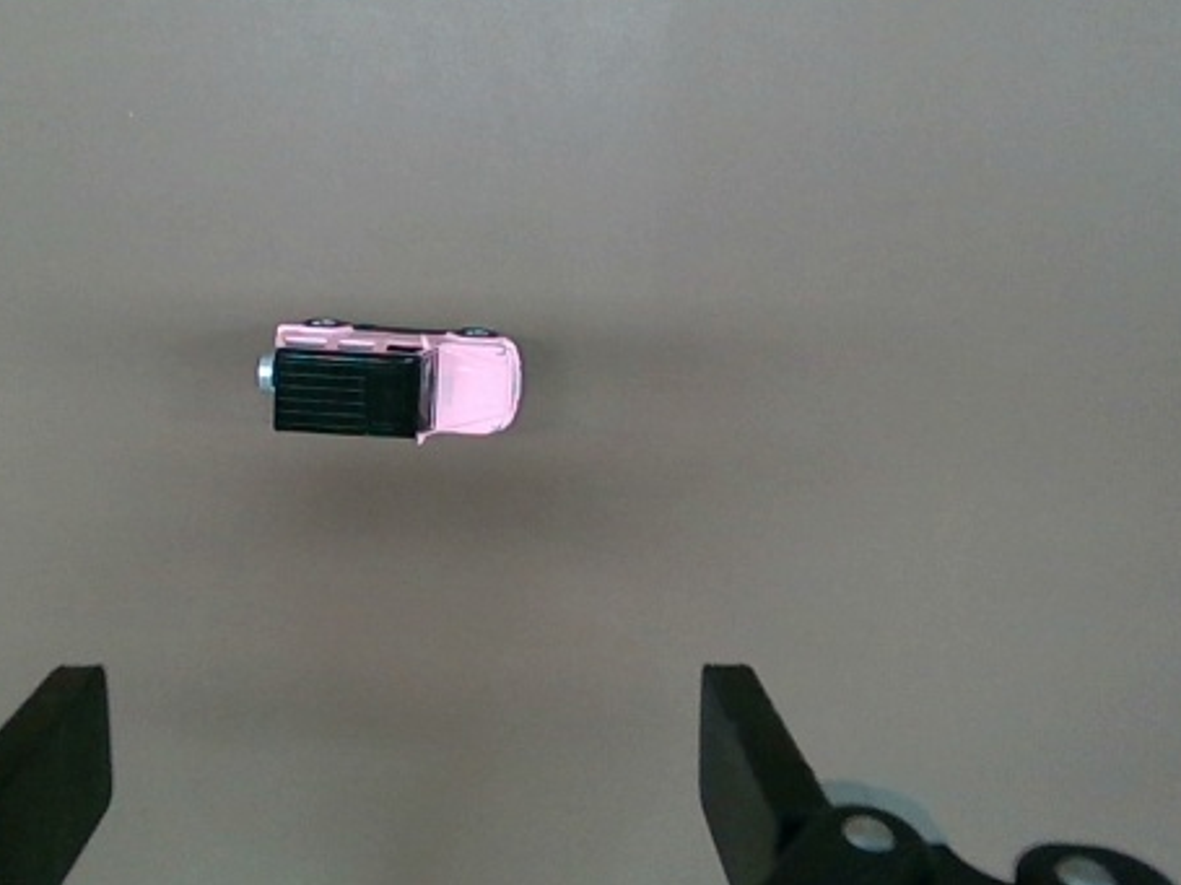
How much jaw opening does the pink jeep toy at (338, 377) require?
(A) 2.1in
(B) 5.3in
(C) 3.3in
(D) 8.6in
Answer:
A
The pink jeep toy at (338, 377) length?
(A) 8.6in
(B) 5.1in
Answer:
B
